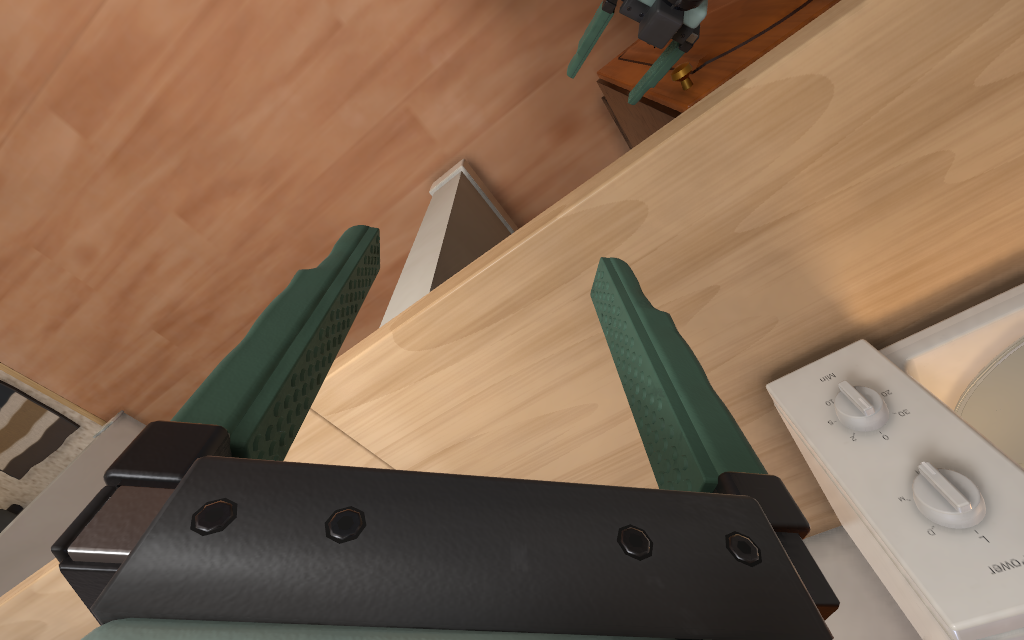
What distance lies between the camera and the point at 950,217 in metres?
0.424

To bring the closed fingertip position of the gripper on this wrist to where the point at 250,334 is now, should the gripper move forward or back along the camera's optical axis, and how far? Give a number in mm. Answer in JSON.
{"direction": "back", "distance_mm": 69}

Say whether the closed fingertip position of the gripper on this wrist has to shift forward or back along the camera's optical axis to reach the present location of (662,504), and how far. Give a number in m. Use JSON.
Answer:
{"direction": "back", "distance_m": 0.103}

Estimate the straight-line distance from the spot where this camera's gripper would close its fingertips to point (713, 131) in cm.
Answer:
30.9

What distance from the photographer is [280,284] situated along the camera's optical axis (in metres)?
1.456

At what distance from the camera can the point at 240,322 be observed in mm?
1531

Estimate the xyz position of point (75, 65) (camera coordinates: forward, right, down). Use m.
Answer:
(1.109, -1.096, -0.639)

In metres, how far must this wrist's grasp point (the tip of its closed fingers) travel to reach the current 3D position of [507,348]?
0.332

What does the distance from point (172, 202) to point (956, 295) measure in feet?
5.649

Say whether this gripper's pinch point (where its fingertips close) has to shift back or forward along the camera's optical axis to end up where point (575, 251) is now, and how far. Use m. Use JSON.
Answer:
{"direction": "forward", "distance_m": 0.266}

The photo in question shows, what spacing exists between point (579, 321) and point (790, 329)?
9.33 inches

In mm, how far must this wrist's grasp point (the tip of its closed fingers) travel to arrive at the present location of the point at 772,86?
336

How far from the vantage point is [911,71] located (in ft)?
1.166

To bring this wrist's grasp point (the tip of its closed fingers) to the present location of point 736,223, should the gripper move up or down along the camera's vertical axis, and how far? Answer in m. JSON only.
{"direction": "up", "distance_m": 0.070}

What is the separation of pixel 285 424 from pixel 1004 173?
1.986ft

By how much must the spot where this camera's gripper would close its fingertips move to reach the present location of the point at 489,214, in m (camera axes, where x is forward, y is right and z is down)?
(1.026, -0.053, -0.263)

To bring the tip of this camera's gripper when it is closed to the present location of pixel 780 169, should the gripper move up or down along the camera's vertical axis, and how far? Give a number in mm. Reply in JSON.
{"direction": "up", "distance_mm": 113}

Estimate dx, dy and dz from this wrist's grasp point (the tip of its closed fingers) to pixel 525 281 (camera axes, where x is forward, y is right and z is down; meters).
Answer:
(0.282, 0.022, -0.018)

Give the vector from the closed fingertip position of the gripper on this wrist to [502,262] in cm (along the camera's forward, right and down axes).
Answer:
(27.0, -0.1, -3.5)

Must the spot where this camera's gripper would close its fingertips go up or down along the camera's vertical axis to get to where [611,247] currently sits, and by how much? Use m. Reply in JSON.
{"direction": "up", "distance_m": 0.049}
